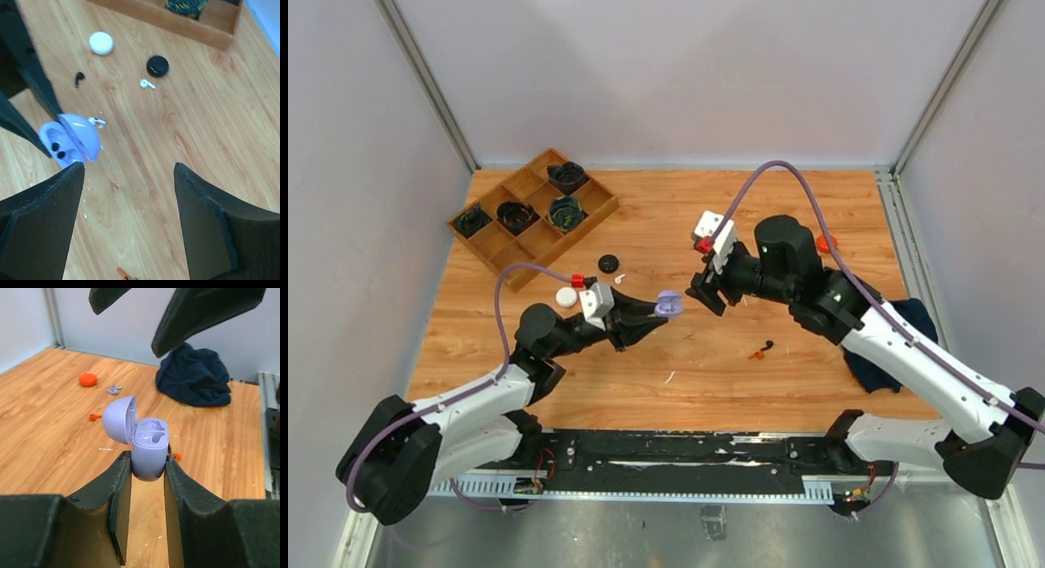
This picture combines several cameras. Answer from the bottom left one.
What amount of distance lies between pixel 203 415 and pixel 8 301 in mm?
641

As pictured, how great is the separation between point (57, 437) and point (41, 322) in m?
0.540

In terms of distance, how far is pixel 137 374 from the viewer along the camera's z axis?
0.680 metres

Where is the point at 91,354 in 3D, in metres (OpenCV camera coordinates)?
(-0.175, -0.266, 0.829)

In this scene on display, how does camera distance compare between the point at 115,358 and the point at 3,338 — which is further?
the point at 115,358

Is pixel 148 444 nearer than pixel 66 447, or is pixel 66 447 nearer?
pixel 148 444

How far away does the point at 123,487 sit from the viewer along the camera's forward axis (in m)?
0.096

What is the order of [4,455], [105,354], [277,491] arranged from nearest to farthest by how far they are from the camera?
1. [277,491]
2. [4,455]
3. [105,354]

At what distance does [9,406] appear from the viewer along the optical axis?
54.6 cm

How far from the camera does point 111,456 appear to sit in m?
0.430

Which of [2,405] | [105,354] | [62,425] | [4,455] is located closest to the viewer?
[4,455]

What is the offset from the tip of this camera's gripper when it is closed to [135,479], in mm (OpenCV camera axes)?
(-12, 68, 242)

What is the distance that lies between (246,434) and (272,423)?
0.247 feet

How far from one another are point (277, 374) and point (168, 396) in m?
0.382

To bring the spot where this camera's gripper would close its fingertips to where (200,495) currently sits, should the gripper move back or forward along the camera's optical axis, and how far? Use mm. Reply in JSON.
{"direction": "back", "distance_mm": 69}

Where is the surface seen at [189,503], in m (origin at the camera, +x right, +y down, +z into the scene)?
(0.016, 0.024, 0.070)

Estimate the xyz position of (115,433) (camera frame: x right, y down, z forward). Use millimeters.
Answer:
(-13, 3, 125)

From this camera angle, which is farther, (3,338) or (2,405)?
(3,338)

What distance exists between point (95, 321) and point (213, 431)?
58.0 centimetres

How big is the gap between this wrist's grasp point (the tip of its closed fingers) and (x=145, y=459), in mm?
28

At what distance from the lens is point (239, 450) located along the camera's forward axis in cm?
44.7

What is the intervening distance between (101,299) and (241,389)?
0.560 m

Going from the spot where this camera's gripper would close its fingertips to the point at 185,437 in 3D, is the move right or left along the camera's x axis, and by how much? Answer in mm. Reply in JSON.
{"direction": "right", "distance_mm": 90}

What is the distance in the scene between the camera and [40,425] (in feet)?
1.624

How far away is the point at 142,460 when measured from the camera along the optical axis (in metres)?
0.122

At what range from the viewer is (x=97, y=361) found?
73.7 cm

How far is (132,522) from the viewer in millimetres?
332
